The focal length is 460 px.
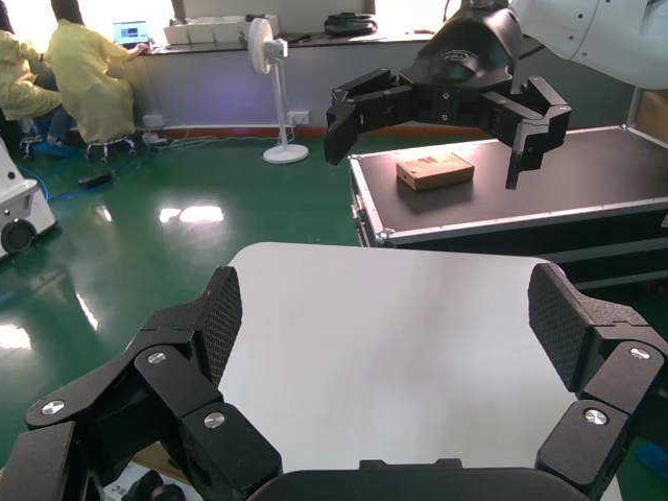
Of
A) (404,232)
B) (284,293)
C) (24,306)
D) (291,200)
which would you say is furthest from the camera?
(291,200)

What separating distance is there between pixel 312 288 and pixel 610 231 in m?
1.23

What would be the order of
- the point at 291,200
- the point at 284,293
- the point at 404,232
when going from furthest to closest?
the point at 291,200
the point at 404,232
the point at 284,293

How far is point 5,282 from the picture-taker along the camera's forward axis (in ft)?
7.45

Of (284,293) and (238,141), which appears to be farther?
(238,141)

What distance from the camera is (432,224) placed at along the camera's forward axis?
1.43m

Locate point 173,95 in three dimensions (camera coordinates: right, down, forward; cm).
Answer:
(-134.9, -131.1, 390.6)

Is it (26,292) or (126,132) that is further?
(126,132)

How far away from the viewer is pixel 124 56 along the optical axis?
368.2 cm

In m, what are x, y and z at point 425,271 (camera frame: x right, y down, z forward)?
(0.159, 0.037, 0.782)

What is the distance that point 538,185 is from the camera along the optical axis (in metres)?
1.63

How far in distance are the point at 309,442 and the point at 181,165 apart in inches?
131.01

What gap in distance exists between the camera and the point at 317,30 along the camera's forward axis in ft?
12.09

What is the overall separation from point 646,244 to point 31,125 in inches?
181.56

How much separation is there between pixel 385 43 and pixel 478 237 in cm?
249.3

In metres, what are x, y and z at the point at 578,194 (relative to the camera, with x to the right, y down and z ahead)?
(0.861, -0.197, 1.555)

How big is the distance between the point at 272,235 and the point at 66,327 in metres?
1.12

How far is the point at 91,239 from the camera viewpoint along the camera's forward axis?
2.61m

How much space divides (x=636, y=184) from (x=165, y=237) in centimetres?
231.5

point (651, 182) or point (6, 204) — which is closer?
point (651, 182)

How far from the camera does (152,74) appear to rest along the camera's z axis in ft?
12.58

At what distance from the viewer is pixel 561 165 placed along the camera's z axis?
5.884ft

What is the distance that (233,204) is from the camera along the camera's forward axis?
9.804ft
